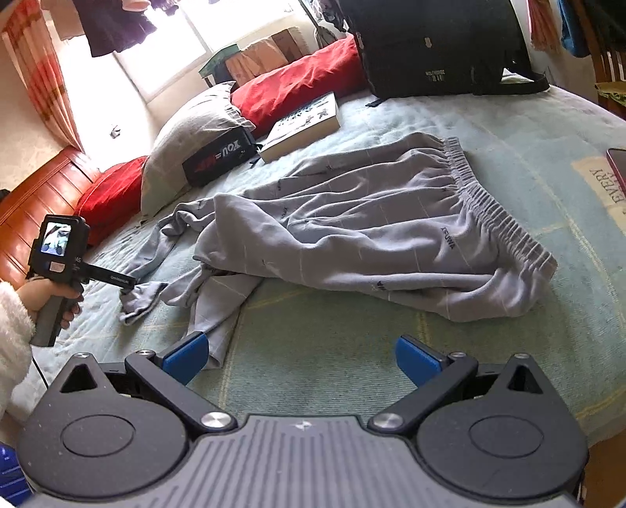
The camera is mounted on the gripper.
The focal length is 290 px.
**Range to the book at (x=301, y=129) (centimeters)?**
Roughly 56.1 centimeters.

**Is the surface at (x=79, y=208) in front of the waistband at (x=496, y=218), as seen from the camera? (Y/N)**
N.

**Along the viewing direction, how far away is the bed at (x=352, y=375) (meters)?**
Roughly 0.185 meters.

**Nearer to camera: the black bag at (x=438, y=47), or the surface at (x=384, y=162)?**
The surface at (x=384, y=162).

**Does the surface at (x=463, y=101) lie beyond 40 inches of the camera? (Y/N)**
N.

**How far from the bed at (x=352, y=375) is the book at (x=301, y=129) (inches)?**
Roughly 20.6 inches.

